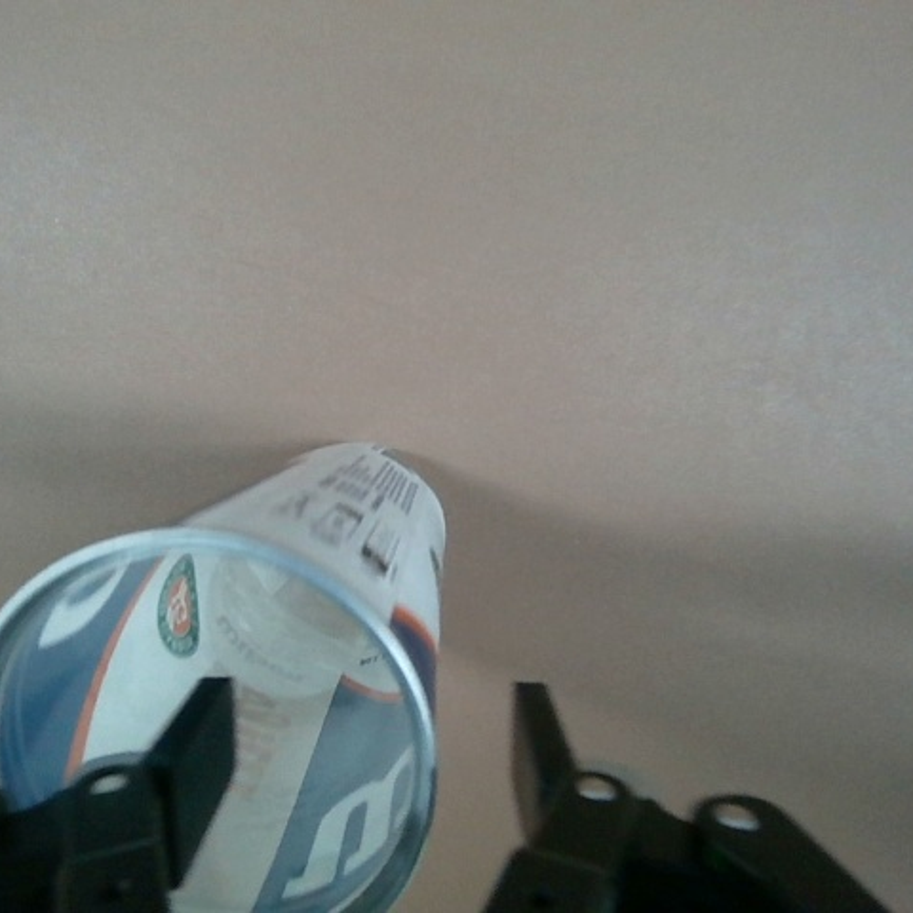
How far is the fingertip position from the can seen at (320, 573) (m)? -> Roughly 0.059 meters.
